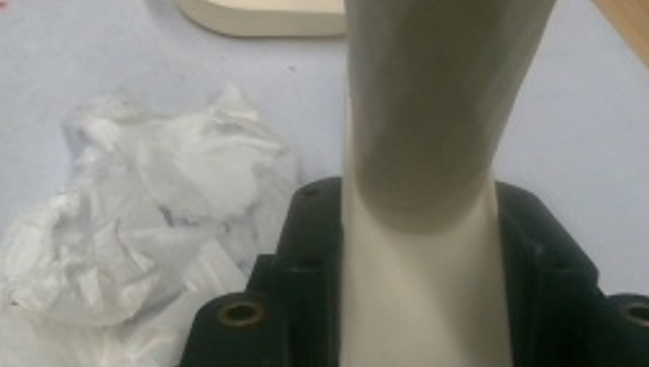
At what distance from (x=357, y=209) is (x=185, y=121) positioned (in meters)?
0.151

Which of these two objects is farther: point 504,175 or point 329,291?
point 504,175

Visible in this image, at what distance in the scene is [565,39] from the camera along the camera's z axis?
0.329 metres

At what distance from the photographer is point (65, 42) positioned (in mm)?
245

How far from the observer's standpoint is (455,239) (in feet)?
0.297

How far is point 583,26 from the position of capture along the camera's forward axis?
0.341 m

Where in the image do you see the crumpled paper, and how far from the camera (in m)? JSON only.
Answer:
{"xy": [132, 250], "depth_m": 0.196}

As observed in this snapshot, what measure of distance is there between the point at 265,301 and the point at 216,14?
0.206 meters

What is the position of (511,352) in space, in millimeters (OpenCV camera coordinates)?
(27, 25, 79)

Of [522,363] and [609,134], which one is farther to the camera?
[609,134]

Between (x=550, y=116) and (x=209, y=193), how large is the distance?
180mm

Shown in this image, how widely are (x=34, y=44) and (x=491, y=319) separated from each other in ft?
0.747

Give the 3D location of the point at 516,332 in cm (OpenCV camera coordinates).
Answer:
(2.9, 2.3, 8.2)

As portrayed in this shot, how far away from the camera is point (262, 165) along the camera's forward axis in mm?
228

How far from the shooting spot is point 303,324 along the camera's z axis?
0.255 feet

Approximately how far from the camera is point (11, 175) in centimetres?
20.4

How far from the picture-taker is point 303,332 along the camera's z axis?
0.078 metres

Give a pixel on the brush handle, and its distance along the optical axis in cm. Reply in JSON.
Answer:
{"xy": [421, 327], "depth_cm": 8.1}

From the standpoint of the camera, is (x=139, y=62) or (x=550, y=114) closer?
(x=139, y=62)
